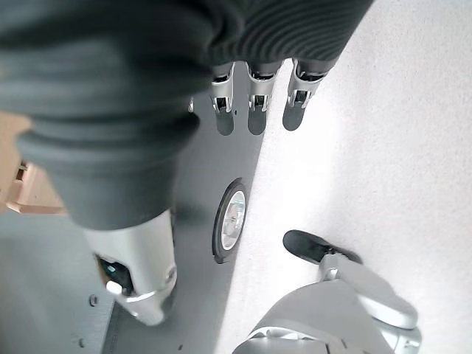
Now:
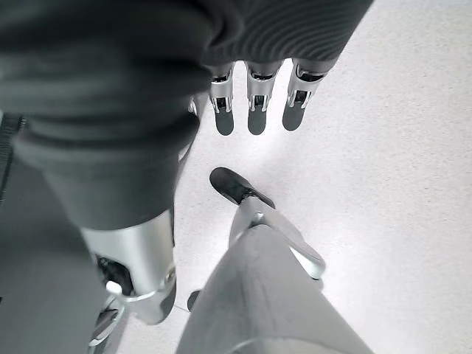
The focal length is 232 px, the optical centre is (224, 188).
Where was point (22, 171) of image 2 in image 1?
hidden
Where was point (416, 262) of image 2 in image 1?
out of view
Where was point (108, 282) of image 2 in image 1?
on the gripper
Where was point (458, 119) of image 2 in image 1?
out of view
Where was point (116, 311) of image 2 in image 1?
out of view
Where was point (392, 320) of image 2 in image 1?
out of view
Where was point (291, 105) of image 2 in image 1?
on the gripper
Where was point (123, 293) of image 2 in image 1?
on the gripper
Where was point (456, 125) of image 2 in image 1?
out of view
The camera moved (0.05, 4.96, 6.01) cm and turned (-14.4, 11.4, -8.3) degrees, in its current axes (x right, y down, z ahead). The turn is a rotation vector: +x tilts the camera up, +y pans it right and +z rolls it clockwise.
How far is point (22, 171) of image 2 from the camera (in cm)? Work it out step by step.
Same point in image 1: hidden, so can't triangulate
Depth by eye: about 20.3 cm
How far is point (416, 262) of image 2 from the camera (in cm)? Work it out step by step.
Same point in image 1: out of view, so can't triangulate
Depth by eye: about 55.4 cm
